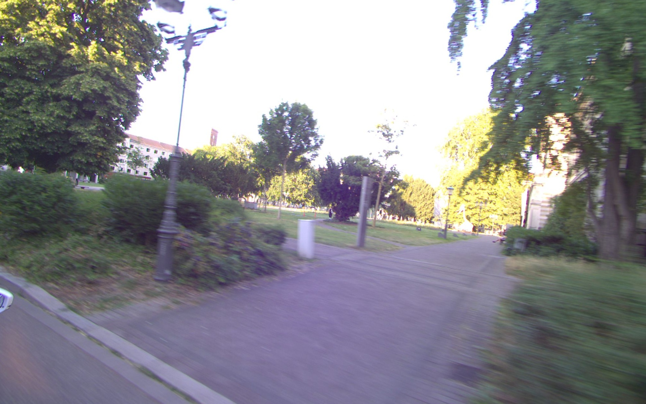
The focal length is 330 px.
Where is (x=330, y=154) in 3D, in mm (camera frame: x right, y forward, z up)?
(550, 28496, 4687)

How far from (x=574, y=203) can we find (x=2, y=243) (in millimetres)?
15938

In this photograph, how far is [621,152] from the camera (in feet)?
29.3

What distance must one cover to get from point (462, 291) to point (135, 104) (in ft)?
87.3

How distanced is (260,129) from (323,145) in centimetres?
423

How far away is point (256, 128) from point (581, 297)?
19762 mm

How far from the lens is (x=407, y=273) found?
753 cm

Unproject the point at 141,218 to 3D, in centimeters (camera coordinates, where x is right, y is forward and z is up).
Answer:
(-297, 540, -12)

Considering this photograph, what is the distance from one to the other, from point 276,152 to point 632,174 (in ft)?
52.5

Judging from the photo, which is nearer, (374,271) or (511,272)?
(374,271)

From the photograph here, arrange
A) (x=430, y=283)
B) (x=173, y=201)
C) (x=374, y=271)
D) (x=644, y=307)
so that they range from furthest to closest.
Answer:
1. (x=374, y=271)
2. (x=430, y=283)
3. (x=173, y=201)
4. (x=644, y=307)

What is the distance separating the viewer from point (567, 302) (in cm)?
280

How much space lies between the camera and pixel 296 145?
20.2m

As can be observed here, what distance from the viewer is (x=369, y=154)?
2684cm

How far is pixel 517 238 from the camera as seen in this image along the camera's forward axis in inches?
580

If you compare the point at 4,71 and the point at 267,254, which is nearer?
the point at 267,254

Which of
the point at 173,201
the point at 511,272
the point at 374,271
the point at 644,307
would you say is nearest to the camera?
the point at 644,307

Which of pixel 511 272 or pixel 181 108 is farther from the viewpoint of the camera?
pixel 511 272

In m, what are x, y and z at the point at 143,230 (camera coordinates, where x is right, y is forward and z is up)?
(-3.02, 5.54, -0.30)

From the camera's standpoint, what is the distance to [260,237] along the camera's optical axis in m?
7.68

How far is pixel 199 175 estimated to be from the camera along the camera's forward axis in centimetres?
3359

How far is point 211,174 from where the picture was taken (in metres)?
34.0

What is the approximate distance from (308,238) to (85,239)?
4371mm
